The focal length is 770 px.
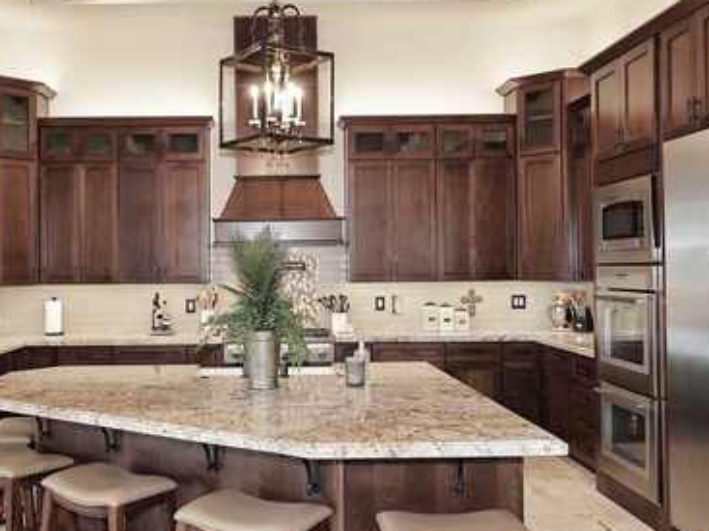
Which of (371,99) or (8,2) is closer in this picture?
(8,2)

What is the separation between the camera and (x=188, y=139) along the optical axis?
21.3 ft

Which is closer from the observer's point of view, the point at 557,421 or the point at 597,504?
the point at 597,504

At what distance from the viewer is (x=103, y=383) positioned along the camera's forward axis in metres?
3.54

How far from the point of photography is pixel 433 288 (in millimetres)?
6988

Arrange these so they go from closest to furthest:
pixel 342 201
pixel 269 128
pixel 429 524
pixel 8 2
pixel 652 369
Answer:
pixel 429 524
pixel 269 128
pixel 652 369
pixel 8 2
pixel 342 201

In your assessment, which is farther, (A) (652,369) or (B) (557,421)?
(B) (557,421)

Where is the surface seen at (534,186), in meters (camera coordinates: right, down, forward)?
(1.44, -0.65, 6.55)

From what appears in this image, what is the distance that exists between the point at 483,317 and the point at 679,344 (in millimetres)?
2945

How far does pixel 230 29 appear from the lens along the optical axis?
266 inches

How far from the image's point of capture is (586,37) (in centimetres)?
689

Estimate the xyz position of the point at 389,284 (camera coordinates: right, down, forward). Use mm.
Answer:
(293, 170, 6955)

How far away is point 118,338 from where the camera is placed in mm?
6057

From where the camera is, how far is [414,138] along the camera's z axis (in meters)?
6.66

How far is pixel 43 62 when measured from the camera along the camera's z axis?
21.7ft

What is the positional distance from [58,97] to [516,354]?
4.50 metres

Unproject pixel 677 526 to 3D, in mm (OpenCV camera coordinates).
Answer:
(1630, 1333, 4207)

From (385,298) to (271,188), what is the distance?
141cm

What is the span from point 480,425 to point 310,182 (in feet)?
13.9

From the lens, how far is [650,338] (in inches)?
172

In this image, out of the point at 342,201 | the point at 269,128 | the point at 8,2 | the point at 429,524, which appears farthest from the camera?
the point at 342,201

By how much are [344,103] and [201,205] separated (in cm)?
159

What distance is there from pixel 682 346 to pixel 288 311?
6.65ft
